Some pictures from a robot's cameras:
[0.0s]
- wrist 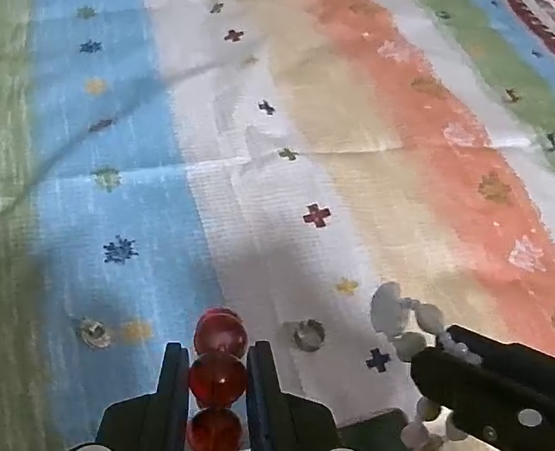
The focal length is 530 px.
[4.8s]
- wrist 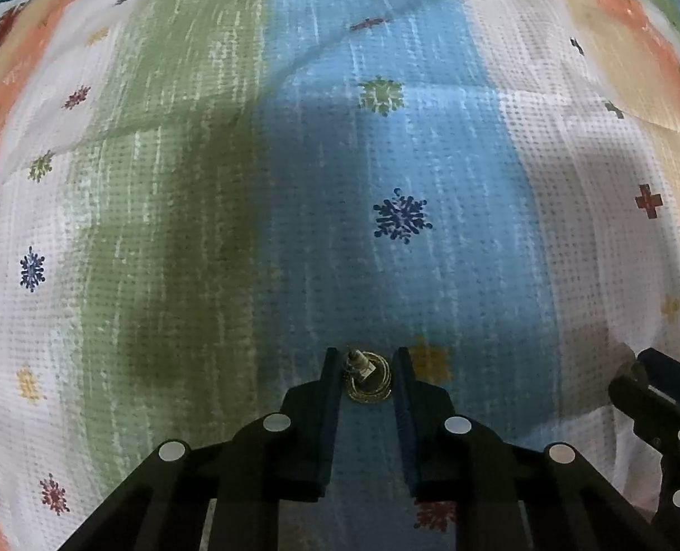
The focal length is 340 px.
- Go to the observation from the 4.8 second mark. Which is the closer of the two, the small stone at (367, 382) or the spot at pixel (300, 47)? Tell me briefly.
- The small stone at (367, 382).
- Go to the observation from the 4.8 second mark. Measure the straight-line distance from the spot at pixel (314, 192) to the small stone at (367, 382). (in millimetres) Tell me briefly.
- Somewhere around 75 millimetres.
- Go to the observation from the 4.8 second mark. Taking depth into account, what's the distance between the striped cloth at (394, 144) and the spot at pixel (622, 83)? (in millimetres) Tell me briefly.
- Around 184 millimetres.
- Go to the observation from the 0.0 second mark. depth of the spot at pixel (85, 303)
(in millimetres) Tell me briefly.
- Roughly 310 millimetres from the viewpoint.
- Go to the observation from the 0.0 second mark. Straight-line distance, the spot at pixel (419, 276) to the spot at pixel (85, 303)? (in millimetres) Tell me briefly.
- Best guess: 233 millimetres.
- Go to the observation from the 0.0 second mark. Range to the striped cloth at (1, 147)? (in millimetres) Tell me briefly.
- Its depth is about 366 millimetres.
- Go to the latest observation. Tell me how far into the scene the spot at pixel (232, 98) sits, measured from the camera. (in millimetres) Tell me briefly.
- I'd estimate 143 millimetres.
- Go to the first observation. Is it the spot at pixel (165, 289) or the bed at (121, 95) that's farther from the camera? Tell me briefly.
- That's the bed at (121, 95).
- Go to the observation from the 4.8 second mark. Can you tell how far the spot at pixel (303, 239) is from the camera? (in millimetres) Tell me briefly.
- It's about 129 millimetres away.
